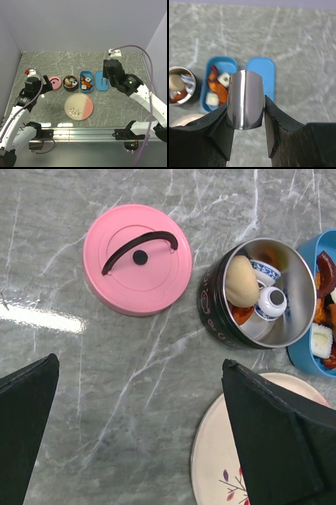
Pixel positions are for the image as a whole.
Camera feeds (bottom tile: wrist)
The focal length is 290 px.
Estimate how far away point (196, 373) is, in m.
0.337
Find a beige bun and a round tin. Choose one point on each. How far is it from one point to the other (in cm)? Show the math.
Beige bun: at (241, 281), depth ≈ 30.1 cm
Round tin: at (214, 309), depth ≈ 30.2 cm
Gap across the image ≈ 4.1 cm
Depth gap = 30.2 − 30.1 = 0.1 cm
Distance = √(gap across the image² + depth gap²) = √(4.1² + 0.1²) = 4.1 cm
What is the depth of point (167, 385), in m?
0.326
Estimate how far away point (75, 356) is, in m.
0.302
